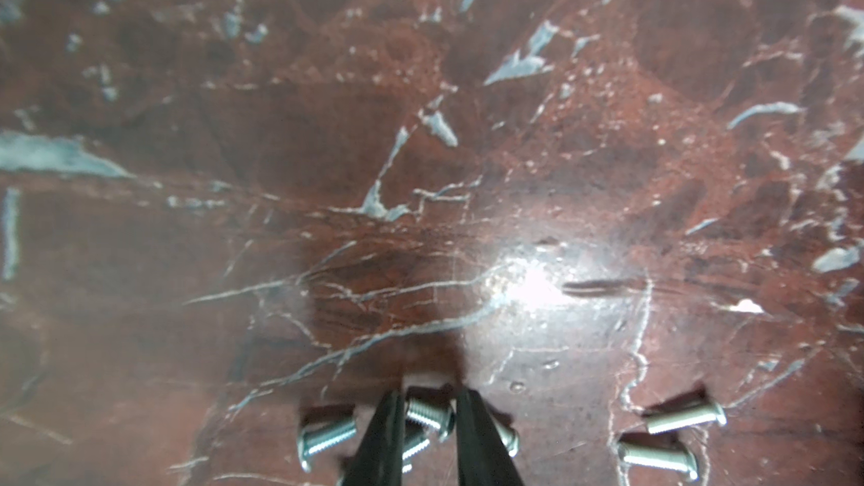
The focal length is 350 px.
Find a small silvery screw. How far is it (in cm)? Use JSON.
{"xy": [707, 412], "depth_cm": 11.0}
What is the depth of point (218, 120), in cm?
7.1
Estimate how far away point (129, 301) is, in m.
0.083
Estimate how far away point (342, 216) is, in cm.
8.0
